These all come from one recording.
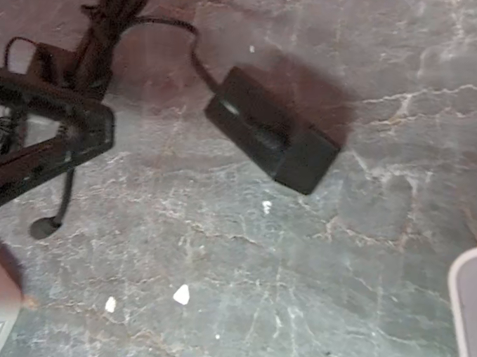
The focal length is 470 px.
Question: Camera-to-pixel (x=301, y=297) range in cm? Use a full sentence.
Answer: From where the picture was taken, pixel (x=301, y=297) is about 20.2 cm away.

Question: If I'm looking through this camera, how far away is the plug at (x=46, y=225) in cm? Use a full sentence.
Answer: The camera is separated from the plug at (x=46, y=225) by 28.8 cm.

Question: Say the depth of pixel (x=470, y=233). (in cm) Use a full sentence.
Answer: The distance between the camera and pixel (x=470, y=233) comes out to 16.9 cm.

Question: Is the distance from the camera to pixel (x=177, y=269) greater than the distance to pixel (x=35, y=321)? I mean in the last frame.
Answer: nope

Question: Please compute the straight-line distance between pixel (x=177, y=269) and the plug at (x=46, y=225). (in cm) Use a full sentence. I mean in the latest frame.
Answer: Measured point to point, pixel (x=177, y=269) and the plug at (x=46, y=225) are 9.4 cm apart.

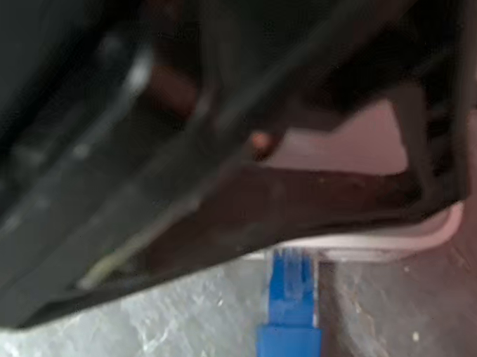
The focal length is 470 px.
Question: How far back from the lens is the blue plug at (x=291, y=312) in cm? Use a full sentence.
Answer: Relative to the camera, the blue plug at (x=291, y=312) sits at a depth of 9.8 cm.

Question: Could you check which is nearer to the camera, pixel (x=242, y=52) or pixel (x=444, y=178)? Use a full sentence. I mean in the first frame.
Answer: From the camera's viewpoint, the closer of pixel (x=242, y=52) and pixel (x=444, y=178) is pixel (x=444, y=178).

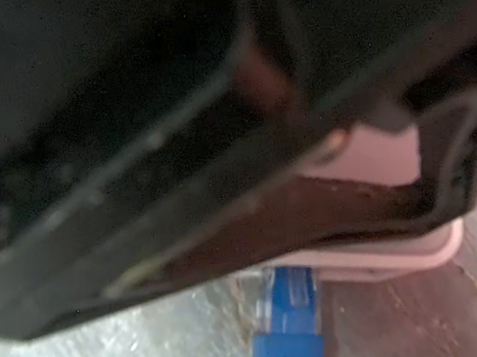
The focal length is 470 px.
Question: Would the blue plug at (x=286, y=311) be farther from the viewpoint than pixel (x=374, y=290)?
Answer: nope

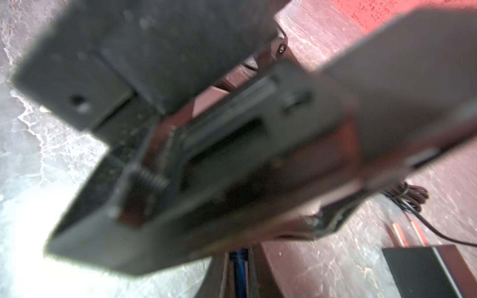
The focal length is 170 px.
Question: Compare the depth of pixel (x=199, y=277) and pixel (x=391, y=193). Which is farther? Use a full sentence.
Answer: Seen from the camera, of pixel (x=199, y=277) and pixel (x=391, y=193) the further one is pixel (x=391, y=193).

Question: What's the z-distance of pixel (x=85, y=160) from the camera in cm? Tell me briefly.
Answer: The scene depth at pixel (x=85, y=160) is 9.8 cm.

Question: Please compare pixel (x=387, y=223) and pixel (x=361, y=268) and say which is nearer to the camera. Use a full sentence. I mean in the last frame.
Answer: Of pixel (x=387, y=223) and pixel (x=361, y=268), nearest the camera position is pixel (x=361, y=268).

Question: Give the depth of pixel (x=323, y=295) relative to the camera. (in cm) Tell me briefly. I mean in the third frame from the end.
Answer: Pixel (x=323, y=295) is at a depth of 11.7 cm.

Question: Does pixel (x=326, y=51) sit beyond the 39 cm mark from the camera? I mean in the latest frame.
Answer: nope

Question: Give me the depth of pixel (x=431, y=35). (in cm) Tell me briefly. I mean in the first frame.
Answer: Pixel (x=431, y=35) appears at a camera distance of 19.1 cm.

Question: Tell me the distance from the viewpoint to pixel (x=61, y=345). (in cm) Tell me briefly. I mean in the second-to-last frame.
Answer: The z-distance from the camera to pixel (x=61, y=345) is 10.0 cm.

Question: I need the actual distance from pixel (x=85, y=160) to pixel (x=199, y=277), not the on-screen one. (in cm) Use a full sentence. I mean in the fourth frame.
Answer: A straight line from pixel (x=85, y=160) to pixel (x=199, y=277) would be 9.0 cm long.

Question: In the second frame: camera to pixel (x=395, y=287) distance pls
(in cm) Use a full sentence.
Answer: As far as I can tell, pixel (x=395, y=287) is 11.8 cm from the camera.

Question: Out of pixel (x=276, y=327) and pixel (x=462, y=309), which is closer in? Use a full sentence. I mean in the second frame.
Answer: Of pixel (x=276, y=327) and pixel (x=462, y=309), the camera is closer to pixel (x=276, y=327).

